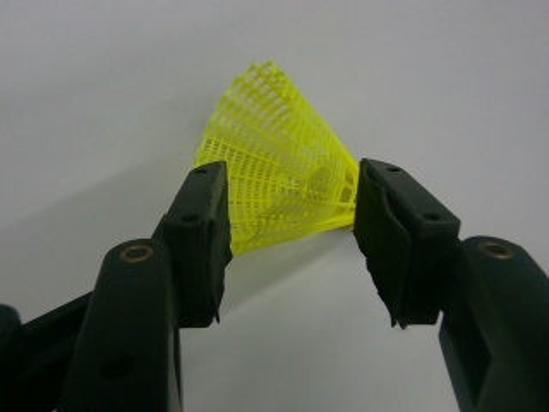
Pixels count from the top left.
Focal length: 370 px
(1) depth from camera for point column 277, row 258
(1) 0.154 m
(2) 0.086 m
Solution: 1
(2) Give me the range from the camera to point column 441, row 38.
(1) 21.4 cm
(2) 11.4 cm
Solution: 1
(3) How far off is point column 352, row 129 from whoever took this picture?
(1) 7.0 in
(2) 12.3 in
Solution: 1
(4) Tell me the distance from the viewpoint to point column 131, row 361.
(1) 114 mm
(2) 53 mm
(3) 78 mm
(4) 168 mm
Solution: 2
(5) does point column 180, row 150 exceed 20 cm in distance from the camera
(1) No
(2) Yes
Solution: 1
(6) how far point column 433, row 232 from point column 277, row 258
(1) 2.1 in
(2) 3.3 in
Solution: 2
